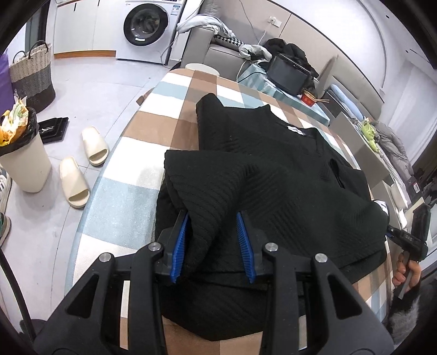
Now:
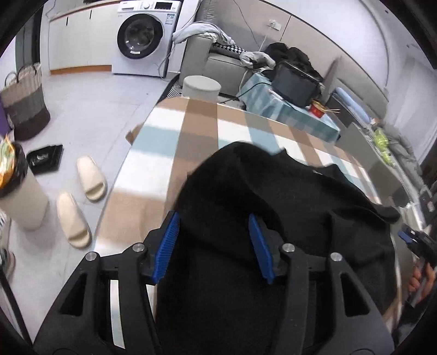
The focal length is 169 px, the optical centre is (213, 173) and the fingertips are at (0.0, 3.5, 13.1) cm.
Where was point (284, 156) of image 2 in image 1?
[267, 111]
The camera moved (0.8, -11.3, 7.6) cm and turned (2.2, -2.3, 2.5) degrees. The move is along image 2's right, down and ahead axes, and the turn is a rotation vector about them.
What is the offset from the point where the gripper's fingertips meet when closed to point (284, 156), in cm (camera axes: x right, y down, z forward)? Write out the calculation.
In image 1: (267, 111)
Lens distortion: too large to triangulate
Estimated depth ≈ 29.5 cm
Right of the camera ≈ 13.3 cm
Down from the camera ≈ -3.3 cm
Offset = (right, down, depth) - fingertips = (13.3, -3.3, 29.5) - (0.0, 3.5, 13.1) = (13.3, -6.8, 16.4) cm
Between the fingers? no
